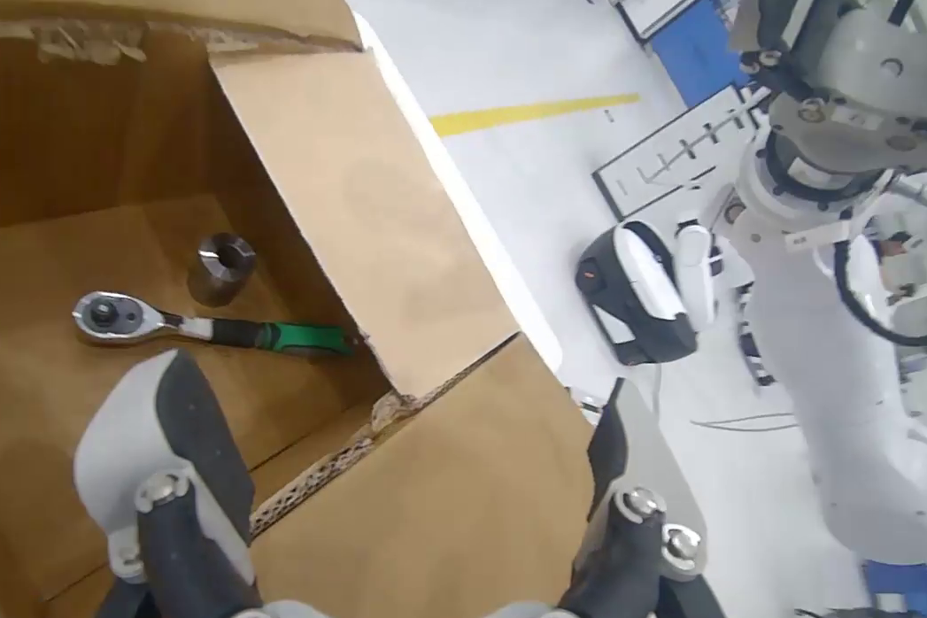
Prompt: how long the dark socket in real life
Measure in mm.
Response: The object referred to as the dark socket is roughly 57 millimetres long.

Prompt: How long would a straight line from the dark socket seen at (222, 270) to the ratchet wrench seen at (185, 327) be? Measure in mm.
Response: The direct distance between the dark socket and the ratchet wrench works out to 48 millimetres.

